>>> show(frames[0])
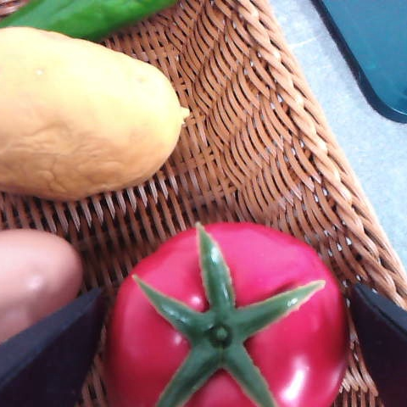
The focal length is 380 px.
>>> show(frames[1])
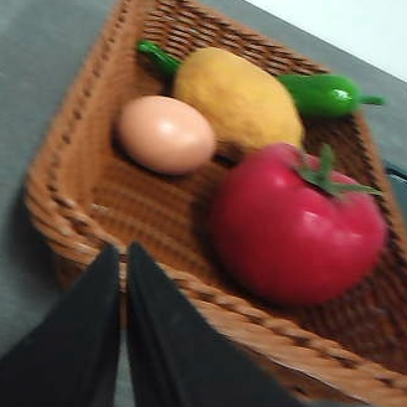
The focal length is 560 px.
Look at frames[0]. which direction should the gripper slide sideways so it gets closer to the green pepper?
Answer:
left
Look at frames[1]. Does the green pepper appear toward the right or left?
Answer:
right
